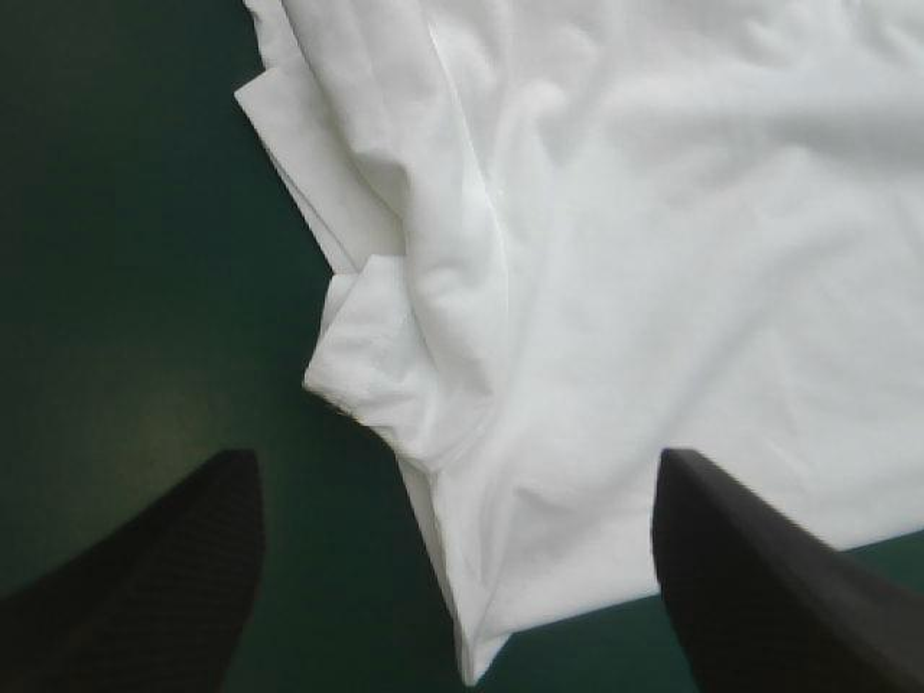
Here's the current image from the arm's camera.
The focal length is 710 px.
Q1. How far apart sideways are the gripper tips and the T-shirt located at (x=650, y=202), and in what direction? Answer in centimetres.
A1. Right 8.0 centimetres.

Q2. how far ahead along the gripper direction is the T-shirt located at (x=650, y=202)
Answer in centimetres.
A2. 18.8 centimetres.

